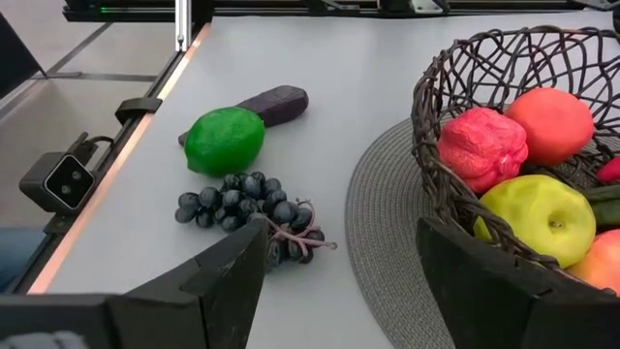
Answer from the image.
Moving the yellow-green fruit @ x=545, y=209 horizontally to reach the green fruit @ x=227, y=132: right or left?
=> left
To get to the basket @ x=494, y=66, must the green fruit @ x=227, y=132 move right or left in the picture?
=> right
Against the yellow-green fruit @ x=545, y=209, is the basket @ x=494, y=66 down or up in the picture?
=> up
